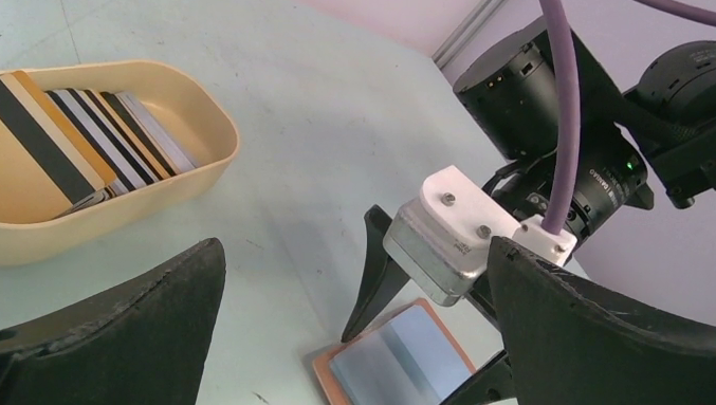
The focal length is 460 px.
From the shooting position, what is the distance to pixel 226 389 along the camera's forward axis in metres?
0.27

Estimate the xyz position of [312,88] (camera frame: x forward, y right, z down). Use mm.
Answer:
(548, -55, -138)

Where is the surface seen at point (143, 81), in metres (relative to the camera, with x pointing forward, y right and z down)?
(0.335, -0.160, -0.090)

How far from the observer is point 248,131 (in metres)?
0.42

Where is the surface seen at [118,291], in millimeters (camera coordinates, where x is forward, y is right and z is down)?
(100, -53, 20)

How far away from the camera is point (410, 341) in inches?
14.21

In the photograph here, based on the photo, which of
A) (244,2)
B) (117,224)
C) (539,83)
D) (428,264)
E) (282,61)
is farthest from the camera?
(244,2)

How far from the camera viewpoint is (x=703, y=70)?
0.732ft

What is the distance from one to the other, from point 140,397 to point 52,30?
0.37 metres

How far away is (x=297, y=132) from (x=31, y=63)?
0.752 ft

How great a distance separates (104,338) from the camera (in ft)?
0.26

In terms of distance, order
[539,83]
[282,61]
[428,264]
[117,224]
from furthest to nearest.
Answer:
[282,61] > [117,224] > [539,83] > [428,264]

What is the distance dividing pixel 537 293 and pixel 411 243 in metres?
0.08

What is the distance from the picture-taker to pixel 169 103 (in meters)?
0.36

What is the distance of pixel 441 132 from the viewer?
0.71m

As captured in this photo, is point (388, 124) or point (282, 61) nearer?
point (282, 61)

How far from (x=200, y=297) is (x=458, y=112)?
29.64 inches

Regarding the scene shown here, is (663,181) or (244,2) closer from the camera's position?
(663,181)

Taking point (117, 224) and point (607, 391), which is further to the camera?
point (117, 224)

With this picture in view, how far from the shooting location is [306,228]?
39.0 cm

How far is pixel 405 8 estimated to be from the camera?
0.81 m

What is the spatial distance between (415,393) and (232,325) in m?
0.14

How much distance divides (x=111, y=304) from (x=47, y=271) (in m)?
0.20
